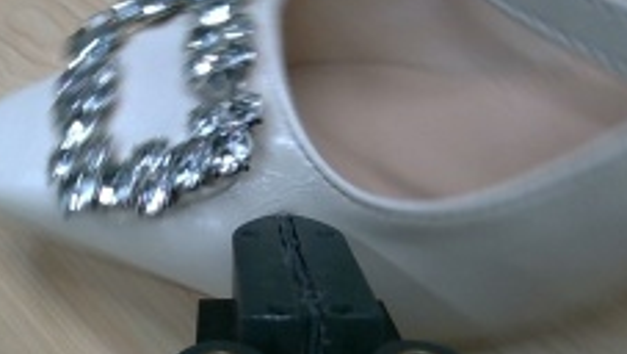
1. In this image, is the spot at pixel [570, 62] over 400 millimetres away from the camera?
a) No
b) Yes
a
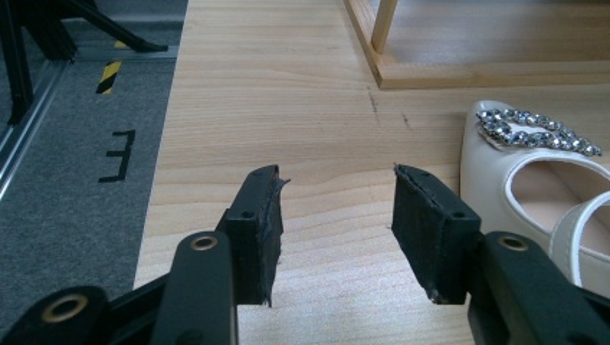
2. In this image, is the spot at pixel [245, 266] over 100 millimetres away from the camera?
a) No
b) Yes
a
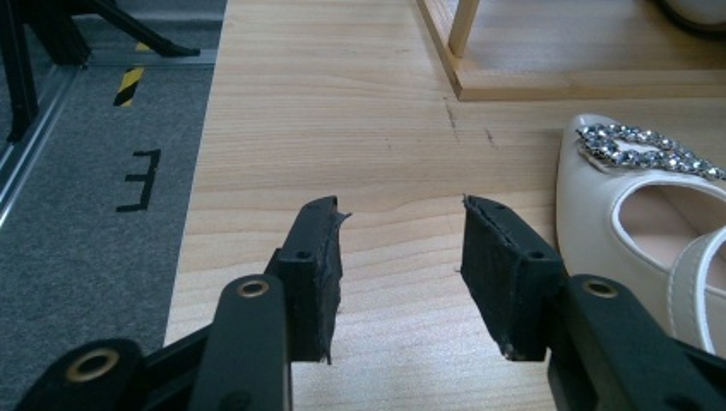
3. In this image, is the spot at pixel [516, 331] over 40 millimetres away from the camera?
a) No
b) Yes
b
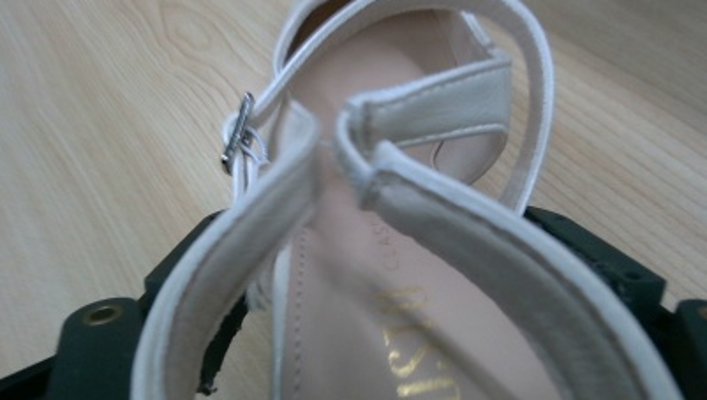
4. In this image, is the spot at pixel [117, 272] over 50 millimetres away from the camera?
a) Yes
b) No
a
